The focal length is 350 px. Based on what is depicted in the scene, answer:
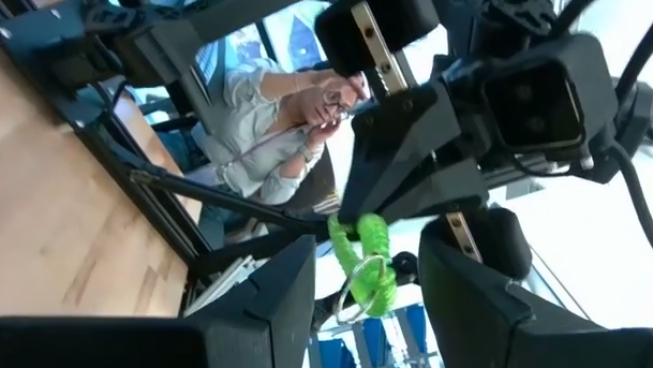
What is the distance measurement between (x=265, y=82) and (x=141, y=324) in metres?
0.98

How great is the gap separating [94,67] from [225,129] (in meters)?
0.70

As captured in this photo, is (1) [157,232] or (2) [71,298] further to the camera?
(1) [157,232]

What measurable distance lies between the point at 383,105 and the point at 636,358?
15.8 centimetres

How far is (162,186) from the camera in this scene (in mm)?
502

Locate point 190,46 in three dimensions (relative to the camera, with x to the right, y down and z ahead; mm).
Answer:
(-158, -159, 406)

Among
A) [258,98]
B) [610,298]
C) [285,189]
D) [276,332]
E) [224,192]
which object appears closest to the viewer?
[276,332]

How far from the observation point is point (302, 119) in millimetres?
1095

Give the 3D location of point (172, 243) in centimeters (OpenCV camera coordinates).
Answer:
(-25.4, 9.7, 57.2)

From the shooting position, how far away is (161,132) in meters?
1.23

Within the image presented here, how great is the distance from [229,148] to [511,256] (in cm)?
101.6

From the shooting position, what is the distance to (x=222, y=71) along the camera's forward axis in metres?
0.88

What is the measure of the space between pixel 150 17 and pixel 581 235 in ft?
11.54

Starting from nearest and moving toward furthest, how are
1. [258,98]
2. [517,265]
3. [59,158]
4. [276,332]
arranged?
[276,332], [517,265], [59,158], [258,98]

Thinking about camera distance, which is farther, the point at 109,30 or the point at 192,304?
the point at 192,304

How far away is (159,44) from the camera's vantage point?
38.3cm

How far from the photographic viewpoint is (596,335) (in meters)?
0.04

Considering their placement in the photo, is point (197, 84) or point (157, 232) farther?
point (197, 84)

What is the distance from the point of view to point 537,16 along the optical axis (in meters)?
0.24

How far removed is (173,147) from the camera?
1.15m

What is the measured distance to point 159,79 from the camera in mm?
403

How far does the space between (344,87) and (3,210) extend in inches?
30.32

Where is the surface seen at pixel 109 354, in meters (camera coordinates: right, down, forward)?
(-0.023, 0.018, 0.036)
